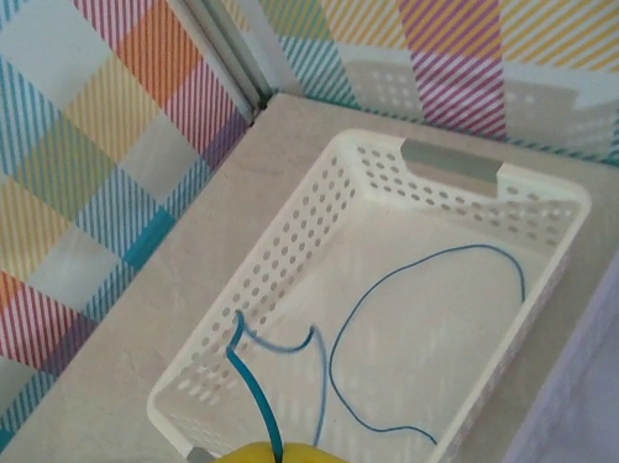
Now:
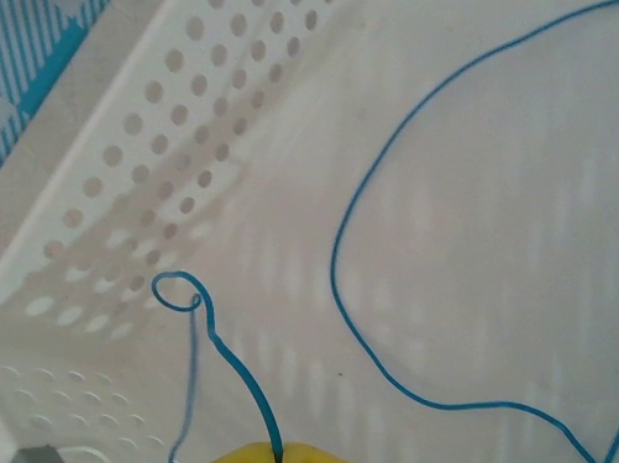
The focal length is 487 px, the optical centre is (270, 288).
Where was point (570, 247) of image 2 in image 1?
[435, 358]
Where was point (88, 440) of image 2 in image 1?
[213, 449]
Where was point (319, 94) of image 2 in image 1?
[321, 277]
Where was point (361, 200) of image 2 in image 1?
[343, 333]
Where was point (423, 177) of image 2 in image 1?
[372, 323]
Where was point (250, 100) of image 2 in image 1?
[287, 281]
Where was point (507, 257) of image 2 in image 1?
[409, 363]
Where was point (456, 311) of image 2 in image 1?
[387, 388]
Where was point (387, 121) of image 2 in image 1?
[355, 294]
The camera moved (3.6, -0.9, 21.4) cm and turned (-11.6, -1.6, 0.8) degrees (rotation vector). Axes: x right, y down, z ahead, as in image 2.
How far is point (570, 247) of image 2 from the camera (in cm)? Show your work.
In image 1: (435, 358)
Lens distortion: small
Without the rotation = (435, 358) rotated by (11.6, 1.6, -0.8) degrees = (449, 257)
Shift in x = 449 - 570 = -121 px
Pixels from centre = 449 - 270 = 179 px
Depth = (focal length * move right - pixels from centre * move ahead) / shift = (487 * 3.6 - 179 * 21.4) / (-121) = (1753.2 - 3830.6) / (-121) = -2077.4 / (-121) = 17.2 cm
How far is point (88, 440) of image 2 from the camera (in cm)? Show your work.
In image 1: (213, 449)
Lens distortion: small
Without the rotation = (213, 449) rotated by (11.6, 1.6, -0.8) degrees = (230, 346)
Shift in x = 230 - 88 = 142 px
Pixels from centre = 230 - 270 = -40 px
Depth = (focal length * move right - pixels from centre * move ahead) / shift = (487 * 3.6 - (-40) * 21.4) / 142 = (1753.2 - (-856)) / 142 = 2609.2 / 142 = 18.4 cm
